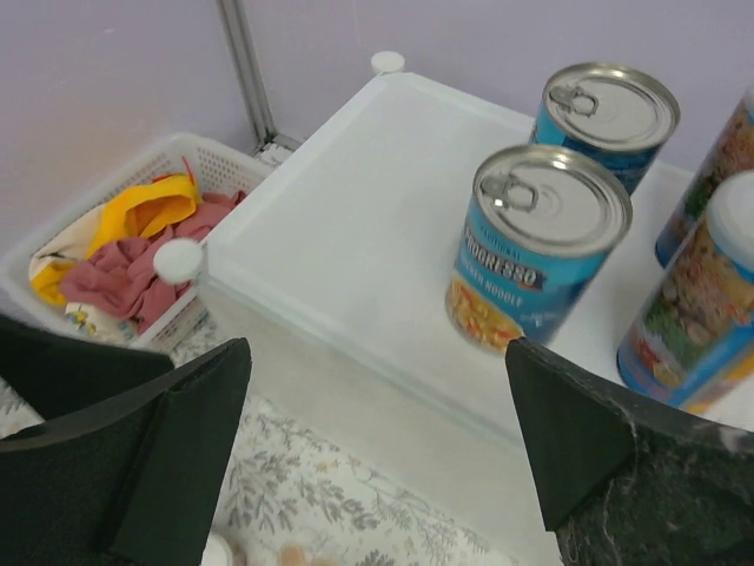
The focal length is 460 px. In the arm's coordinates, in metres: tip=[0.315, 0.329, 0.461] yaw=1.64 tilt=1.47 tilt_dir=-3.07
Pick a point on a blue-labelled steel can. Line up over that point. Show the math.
Blue-labelled steel can: pixel (687, 348)
Where the gripper would land: (387, 528)
Error right in the image ~ 0.162 m
Error up in the image ~ 0.043 m
Image right, in the arm's axes = (cos(yaw), sin(yaw)) = (cos(1.64), sin(1.64)) = (-0.069, 0.998)
Image up, in the arm's axes = (-sin(yaw), cos(yaw)) = (-0.998, -0.069)
Move = error right * image right + error up * image up = 0.162 * (-0.069, 0.998) + 0.043 * (-0.998, -0.069) = (-0.054, 0.159) m
Goal = tip + move = (0.315, 0.329) + (-0.054, 0.159) = (0.261, 0.488) m
Length of the move = sqrt((-0.054)**2 + 0.159**2) = 0.168 m
Lined up before the move (within 0.02 m)? 0.168 >= 0.02, so no
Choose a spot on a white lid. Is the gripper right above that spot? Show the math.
White lid: pixel (732, 205)
Where the gripper would land: (387, 528)
Error right in the image ~ 0.156 m
Error up in the image ~ 0.077 m
Image right, in the arm's axes = (cos(yaw), sin(yaw)) = (cos(1.64), sin(1.64)) = (-0.069, 0.998)
Image up, in the arm's axes = (-sin(yaw), cos(yaw)) = (-0.998, -0.069)
Move = error right * image right + error up * image up = 0.156 * (-0.069, 0.998) + 0.077 * (-0.998, -0.069) = (-0.088, 0.150) m
Goal = tip + move = (0.315, 0.329) + (-0.088, 0.150) = (0.227, 0.479) m
Length of the move = sqrt((-0.088)**2 + 0.150**2) = 0.174 m
Lined up (within 0.02 m)? 0.174 >= 0.02, so no
